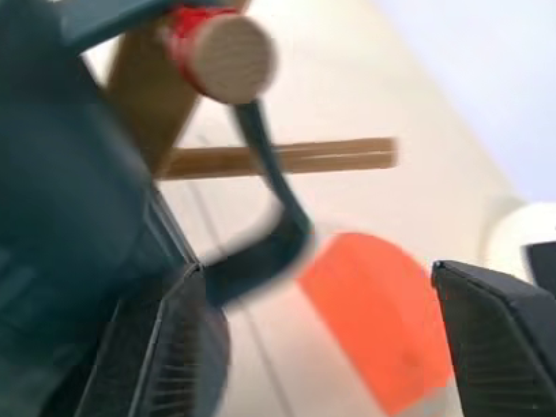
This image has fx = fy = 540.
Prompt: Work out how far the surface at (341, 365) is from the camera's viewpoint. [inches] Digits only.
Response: 11.3

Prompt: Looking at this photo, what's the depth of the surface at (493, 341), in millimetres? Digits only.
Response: 73

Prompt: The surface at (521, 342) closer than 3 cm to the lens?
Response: Nope

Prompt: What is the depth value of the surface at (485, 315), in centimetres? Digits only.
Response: 7.6

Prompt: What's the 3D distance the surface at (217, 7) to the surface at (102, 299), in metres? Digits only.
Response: 0.051

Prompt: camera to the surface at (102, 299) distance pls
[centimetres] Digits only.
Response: 7.7

